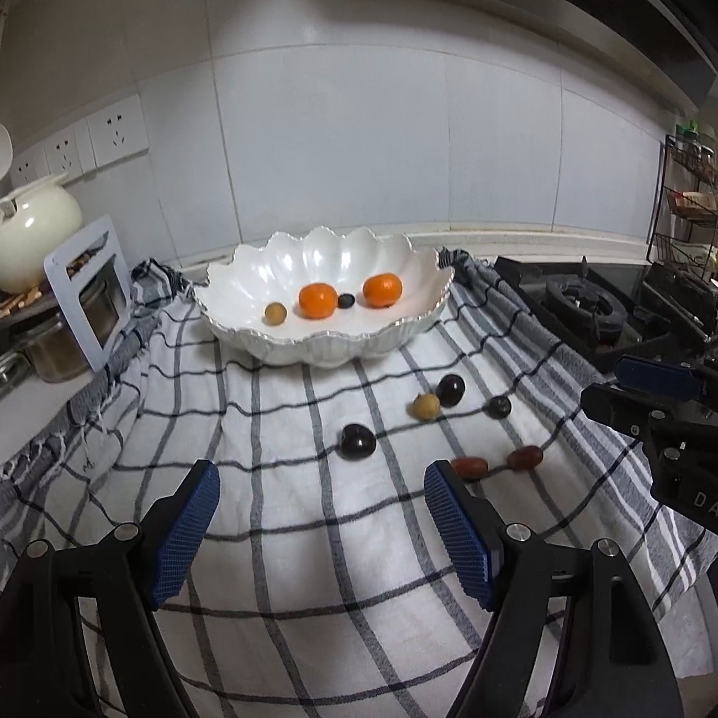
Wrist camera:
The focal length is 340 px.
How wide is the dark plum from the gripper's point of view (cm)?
2.9

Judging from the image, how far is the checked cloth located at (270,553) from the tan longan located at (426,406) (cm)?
16.4

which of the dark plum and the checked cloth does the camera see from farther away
dark plum

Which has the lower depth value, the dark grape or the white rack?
dark grape

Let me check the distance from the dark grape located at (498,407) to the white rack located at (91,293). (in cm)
47.9

